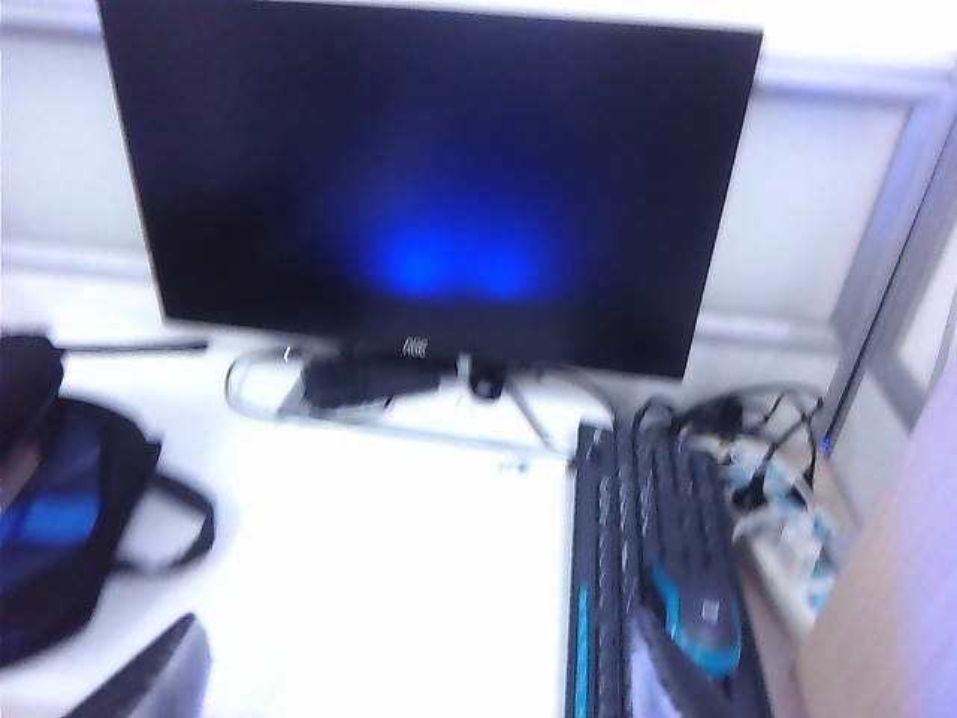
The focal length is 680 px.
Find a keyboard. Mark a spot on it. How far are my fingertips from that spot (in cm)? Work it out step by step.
Where the fingertips would meet: at (423, 621), depth ≈ 9.6 cm
Keyboard: at (666, 512), depth ≈ 59.6 cm
Ahead = object depth − fingertip depth = 59.6 − 9.6 = 50.0 cm
Right of the fingertips ≈ 16.6 cm
Down from the fingertips ≈ 9.9 cm
Straight-line distance = √(ahead² + right² + down²) = √(50.0² + 16.6² + 9.9²) = 53.6 cm
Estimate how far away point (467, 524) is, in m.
0.614
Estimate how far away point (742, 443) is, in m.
0.745
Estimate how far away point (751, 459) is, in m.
0.718
